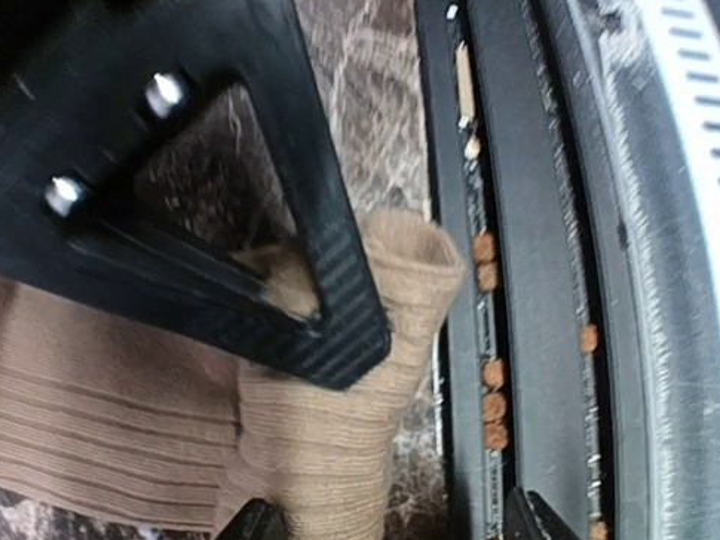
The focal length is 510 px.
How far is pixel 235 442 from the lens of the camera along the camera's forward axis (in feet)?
0.41

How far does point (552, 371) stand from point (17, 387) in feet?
0.51

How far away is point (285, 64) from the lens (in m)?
0.07

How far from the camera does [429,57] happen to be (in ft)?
0.51

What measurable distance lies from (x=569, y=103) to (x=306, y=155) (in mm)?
114

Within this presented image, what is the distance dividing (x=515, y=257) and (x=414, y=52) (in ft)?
0.25

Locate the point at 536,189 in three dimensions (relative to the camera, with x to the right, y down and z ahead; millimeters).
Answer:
(52, -24, 143)

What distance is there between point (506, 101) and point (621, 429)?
0.346 ft

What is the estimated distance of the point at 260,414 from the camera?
0.331 ft

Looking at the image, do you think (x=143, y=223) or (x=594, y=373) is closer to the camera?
(x=143, y=223)

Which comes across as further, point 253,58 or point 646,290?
point 646,290

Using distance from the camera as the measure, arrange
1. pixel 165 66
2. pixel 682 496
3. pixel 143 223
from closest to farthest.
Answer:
1. pixel 165 66
2. pixel 143 223
3. pixel 682 496

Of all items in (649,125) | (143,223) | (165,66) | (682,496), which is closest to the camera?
(165,66)

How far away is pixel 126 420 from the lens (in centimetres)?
12.5

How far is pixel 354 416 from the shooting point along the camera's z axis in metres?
0.10

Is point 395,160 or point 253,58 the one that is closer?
point 253,58

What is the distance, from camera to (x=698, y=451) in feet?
0.39

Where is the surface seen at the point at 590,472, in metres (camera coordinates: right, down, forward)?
(0.062, 0.056, 0.122)

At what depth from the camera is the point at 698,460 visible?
0.12 meters

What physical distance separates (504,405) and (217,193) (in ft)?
0.33

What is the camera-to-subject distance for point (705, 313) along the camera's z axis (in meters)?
0.13

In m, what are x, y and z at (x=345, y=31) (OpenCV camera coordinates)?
(-0.006, -0.080, 0.159)

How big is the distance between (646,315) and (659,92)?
8.1 cm
